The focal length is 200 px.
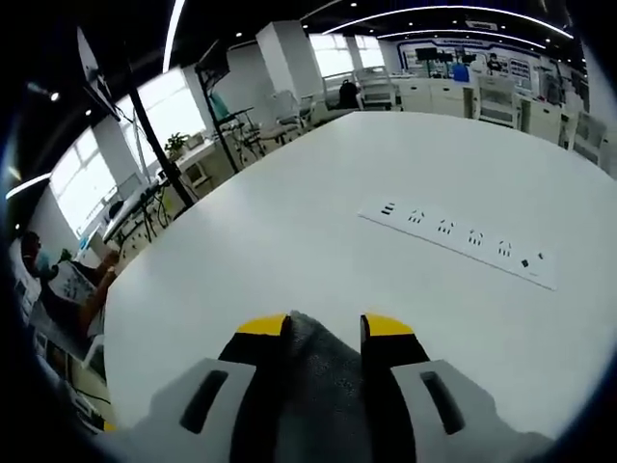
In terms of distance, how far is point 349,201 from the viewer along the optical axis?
31.6 cm

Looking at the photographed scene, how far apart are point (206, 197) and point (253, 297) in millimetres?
426

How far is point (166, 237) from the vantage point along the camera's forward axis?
1.389ft

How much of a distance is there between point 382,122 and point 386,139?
0.640 ft

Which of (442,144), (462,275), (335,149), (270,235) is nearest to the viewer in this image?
(462,275)

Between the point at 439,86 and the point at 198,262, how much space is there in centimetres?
251.3

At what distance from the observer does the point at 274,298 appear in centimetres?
21.6

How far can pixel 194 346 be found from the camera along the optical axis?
0.596 feet

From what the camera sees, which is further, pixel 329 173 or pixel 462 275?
pixel 329 173

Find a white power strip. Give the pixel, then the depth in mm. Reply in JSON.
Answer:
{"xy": [463, 241], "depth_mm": 197}

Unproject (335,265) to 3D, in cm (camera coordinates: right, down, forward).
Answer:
(1.8, 4.6, 23.0)

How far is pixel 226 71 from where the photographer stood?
111.0 cm

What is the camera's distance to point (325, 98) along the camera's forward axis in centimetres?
236.7

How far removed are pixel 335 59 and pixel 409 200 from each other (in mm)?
6049

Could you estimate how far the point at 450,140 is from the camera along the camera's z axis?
40.3 centimetres

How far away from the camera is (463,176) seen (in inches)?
11.26

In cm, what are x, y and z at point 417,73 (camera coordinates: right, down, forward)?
(261.2, -404.6, 386.3)

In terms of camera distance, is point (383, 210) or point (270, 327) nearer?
point (270, 327)

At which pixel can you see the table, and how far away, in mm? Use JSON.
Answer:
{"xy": [289, 193], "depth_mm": 389}
